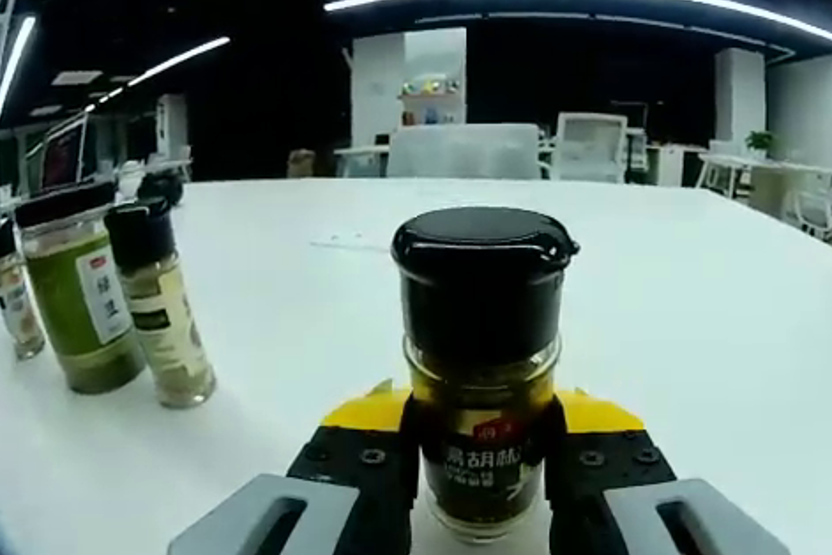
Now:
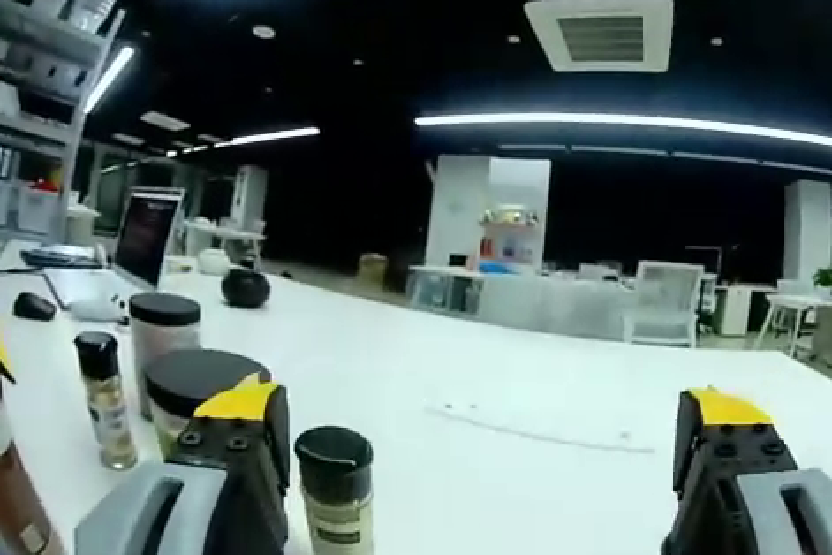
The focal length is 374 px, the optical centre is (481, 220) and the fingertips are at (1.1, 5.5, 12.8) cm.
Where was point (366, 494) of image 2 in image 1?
[168, 256]
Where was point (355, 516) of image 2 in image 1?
[157, 287]
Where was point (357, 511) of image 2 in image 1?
[158, 278]
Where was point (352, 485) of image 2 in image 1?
[150, 241]
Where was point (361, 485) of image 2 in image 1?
[160, 241]
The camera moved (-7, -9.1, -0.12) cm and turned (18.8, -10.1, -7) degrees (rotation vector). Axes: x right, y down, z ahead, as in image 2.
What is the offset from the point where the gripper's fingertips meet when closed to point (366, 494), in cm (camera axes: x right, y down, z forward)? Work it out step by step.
Same point in image 1: (168, 256)
Lens distortion: too large to triangulate
Estimated depth ≈ 14.1 cm
Right of the camera ≈ -5.7 cm
Down from the camera ≈ 13.5 cm
Offset = (right, down, depth) - fingertips = (-5.7, 13.5, 14.1) - (1.1, 5.5, 12.8) = (-6.8, 8.0, 1.3) cm
Between the fingers? no
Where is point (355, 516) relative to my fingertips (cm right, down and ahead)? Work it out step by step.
Same point in image 1: (157, 287)
Lens distortion: too large to triangulate
Estimated depth ≈ 13.3 cm
Right of the camera ≈ -6.2 cm
Down from the camera ≈ 14.6 cm
Offset = (right, down, depth) - fingertips = (-6.2, 14.6, 13.3) - (1.1, 5.5, 12.8) = (-7.3, 9.1, 0.5) cm
Between the fingers? no
